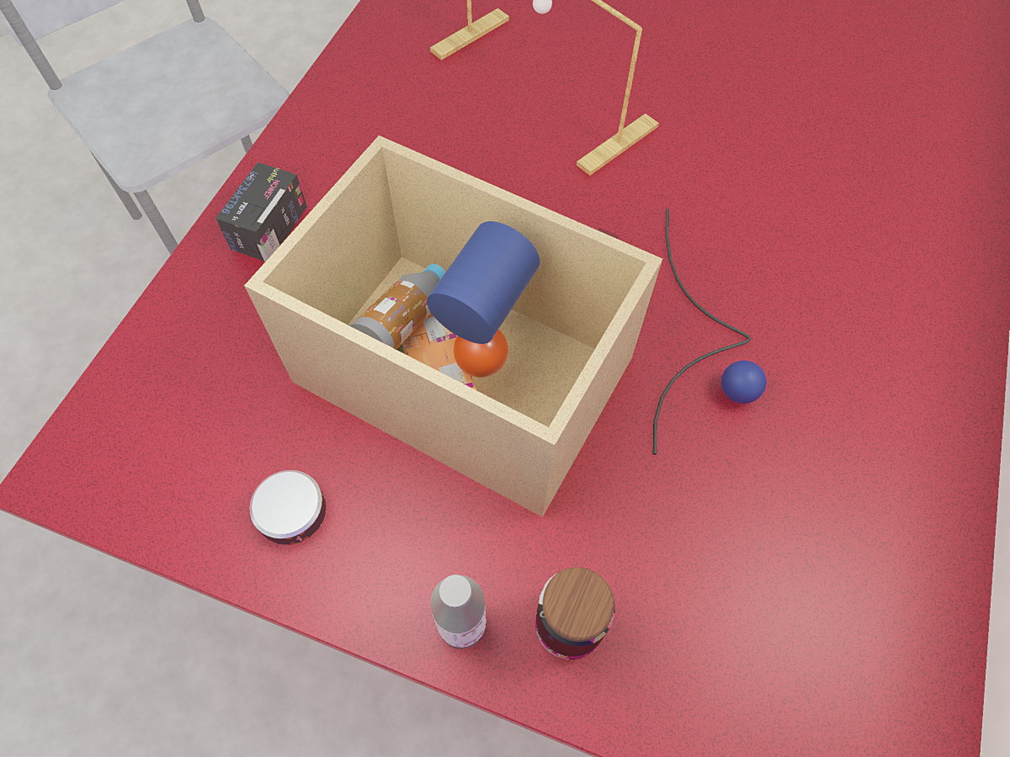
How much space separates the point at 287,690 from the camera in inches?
62.36

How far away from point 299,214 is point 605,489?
2.020 feet

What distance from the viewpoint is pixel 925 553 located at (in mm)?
912

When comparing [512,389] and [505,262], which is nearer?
[505,262]

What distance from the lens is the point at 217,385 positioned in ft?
3.321

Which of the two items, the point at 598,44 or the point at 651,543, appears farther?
the point at 598,44

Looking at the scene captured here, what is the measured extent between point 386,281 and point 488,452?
1.197 feet

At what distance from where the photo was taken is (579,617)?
30.01 inches

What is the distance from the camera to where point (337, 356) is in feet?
2.784

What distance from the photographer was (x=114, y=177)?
1.653 m

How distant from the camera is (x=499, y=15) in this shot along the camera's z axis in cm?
136.5

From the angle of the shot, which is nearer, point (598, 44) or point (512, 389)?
point (512, 389)

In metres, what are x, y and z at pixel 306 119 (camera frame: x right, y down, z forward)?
(-0.327, -0.427, 1.251)

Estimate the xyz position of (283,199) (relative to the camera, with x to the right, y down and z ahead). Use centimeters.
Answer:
(-31.8, -25.6, 108.8)

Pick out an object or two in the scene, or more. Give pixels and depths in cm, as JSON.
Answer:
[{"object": "can", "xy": [288, 507], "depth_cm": 89.6}]

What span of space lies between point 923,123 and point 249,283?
111.5 centimetres

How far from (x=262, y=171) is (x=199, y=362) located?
0.296m

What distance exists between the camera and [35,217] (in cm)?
218.3
